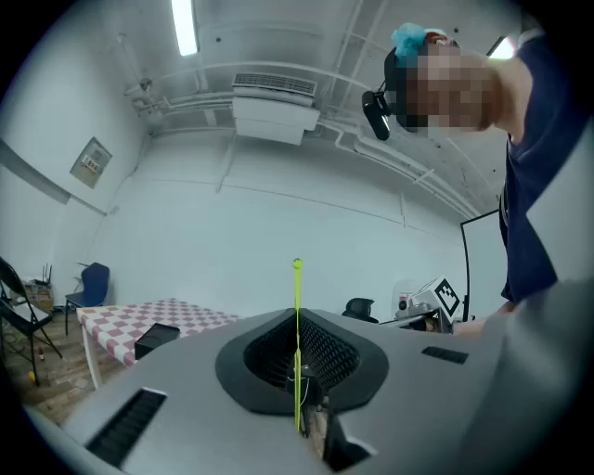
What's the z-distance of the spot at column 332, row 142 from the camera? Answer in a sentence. The distance from the camera to the spot at column 332, row 142 is 1.99 m.
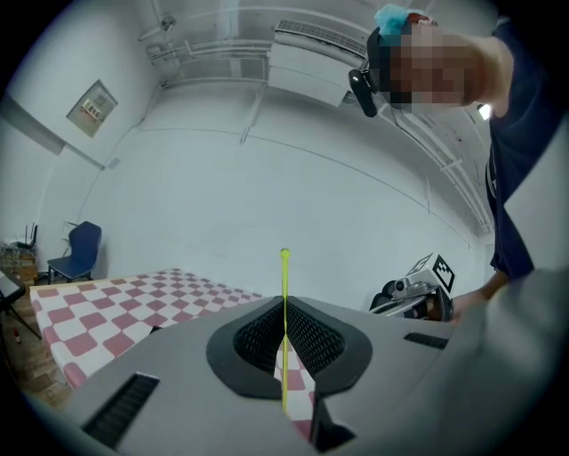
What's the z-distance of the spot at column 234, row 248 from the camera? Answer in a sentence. The distance from the camera to the spot at column 234, row 248 is 1.00 m.
